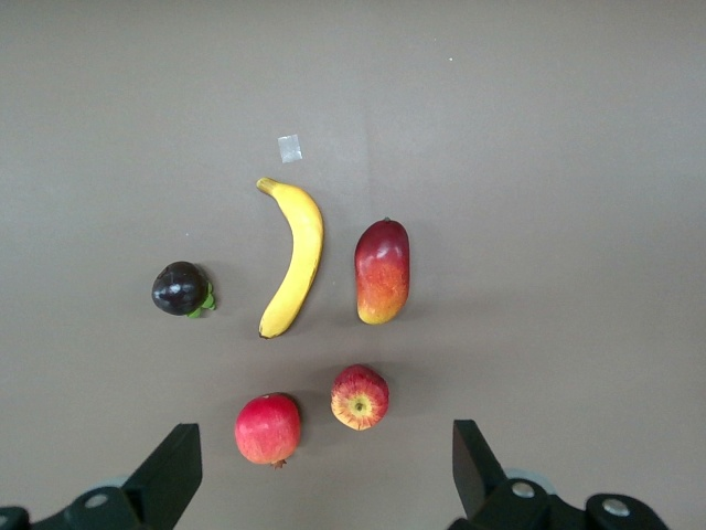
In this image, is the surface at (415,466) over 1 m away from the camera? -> no
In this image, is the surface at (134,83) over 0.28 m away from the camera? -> yes
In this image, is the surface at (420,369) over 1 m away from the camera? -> no
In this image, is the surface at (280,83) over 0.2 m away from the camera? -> yes
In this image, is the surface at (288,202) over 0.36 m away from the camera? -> yes
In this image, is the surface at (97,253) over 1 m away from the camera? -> no
